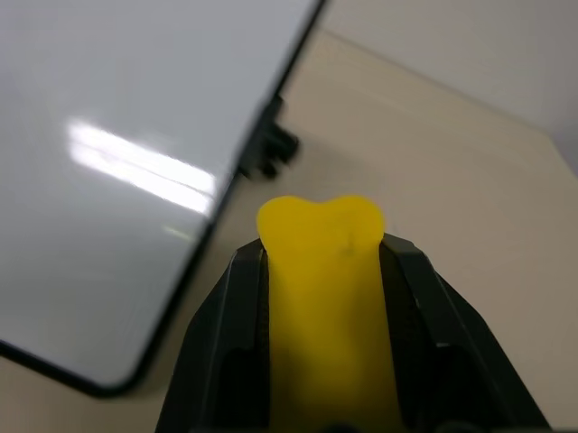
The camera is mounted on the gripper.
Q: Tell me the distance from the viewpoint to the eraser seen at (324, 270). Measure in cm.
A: 8.7 cm
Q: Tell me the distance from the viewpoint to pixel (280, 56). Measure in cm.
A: 15.4 cm
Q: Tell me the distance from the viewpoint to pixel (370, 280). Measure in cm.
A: 8.6 cm
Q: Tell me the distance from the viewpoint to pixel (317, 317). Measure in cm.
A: 8.1 cm
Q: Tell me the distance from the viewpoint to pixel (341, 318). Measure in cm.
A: 8.1 cm
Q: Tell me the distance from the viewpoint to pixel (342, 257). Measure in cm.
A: 8.8 cm
